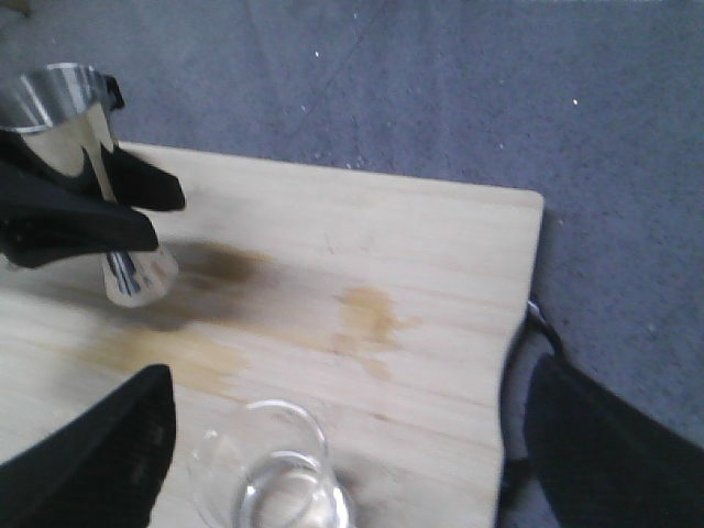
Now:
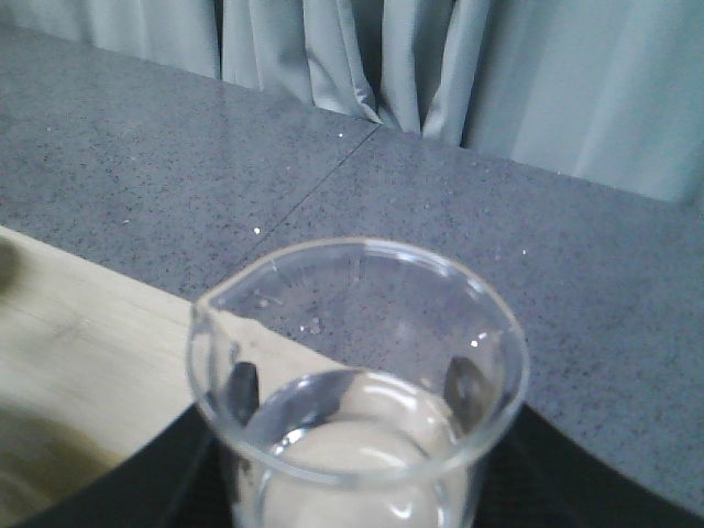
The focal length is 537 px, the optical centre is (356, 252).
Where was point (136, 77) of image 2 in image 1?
[176, 17]
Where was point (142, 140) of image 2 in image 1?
[197, 65]
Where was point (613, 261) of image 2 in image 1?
[605, 64]
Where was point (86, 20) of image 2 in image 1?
out of view
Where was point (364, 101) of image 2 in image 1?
out of view
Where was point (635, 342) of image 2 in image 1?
[621, 120]
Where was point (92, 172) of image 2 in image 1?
[169, 98]
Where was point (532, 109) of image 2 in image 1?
out of view
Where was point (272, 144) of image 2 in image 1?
[300, 43]
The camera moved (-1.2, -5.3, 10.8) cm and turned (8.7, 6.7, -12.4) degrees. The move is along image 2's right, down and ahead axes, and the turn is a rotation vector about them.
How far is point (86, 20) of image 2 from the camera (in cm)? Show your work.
In image 1: out of view, so can't triangulate
Estimated depth ≈ 66.6 cm
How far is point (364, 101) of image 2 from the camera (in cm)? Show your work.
In image 1: out of view, so can't triangulate
Estimated depth ≈ 56.0 cm
